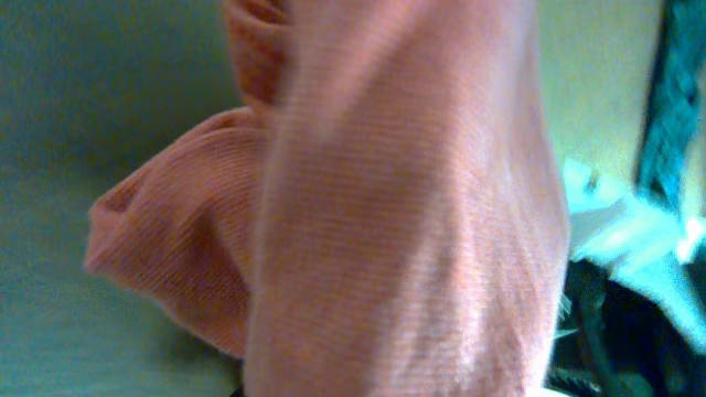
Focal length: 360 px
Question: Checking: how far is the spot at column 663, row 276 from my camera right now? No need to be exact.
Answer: about 142 mm

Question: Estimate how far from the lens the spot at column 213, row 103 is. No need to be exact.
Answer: about 120 mm

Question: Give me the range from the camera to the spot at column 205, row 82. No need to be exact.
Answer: about 118 mm

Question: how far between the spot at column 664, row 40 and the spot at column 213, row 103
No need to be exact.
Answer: about 552 mm

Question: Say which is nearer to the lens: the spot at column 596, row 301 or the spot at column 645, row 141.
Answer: the spot at column 596, row 301

